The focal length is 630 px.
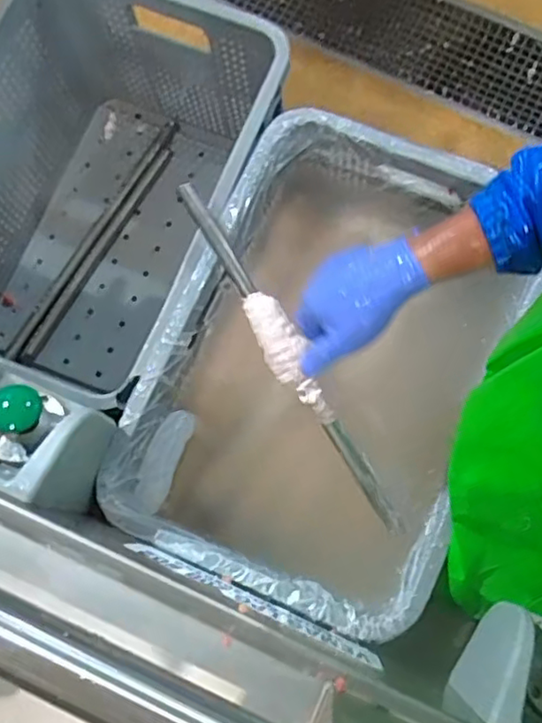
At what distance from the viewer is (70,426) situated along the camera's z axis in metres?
0.593

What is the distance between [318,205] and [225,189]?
14.8 centimetres

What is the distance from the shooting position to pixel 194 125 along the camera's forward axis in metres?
1.067

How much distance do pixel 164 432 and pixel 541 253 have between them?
0.458m

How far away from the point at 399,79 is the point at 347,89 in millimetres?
149

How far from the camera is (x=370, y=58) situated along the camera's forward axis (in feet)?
5.783

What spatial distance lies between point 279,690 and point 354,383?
385 millimetres

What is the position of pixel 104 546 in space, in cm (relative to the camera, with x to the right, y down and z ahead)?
(-13.8, 15.5, 52.3)

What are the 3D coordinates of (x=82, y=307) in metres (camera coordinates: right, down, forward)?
(-0.292, -0.082, 1.013)

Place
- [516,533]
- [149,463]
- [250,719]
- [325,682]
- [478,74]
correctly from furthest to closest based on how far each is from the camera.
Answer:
[478,74]
[149,463]
[516,533]
[325,682]
[250,719]

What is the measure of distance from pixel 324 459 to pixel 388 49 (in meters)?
1.388

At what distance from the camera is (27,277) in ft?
3.362

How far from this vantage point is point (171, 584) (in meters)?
0.503

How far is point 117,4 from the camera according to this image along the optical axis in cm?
90.4

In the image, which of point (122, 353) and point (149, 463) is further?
point (122, 353)

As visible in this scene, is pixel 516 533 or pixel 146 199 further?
pixel 146 199

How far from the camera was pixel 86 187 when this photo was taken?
1064mm

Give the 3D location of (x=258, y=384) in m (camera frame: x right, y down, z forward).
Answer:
(-0.015, 0.029, 0.788)

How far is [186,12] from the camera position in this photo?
86.8 cm

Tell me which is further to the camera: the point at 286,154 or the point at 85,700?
the point at 286,154

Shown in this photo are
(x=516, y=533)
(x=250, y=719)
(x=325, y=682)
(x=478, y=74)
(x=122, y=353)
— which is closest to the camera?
(x=250, y=719)

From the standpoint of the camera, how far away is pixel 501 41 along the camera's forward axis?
5.843 ft

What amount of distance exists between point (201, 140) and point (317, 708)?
2.889 feet
